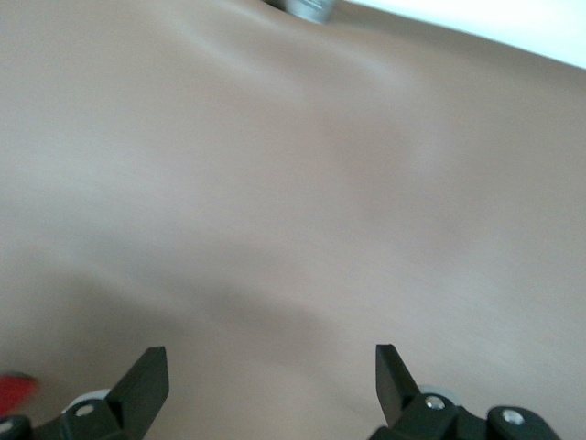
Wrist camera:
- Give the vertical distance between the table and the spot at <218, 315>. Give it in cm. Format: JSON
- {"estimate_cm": 0.0}
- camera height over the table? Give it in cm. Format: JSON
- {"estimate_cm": 29.0}
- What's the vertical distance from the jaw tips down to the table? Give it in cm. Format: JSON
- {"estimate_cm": 11.9}
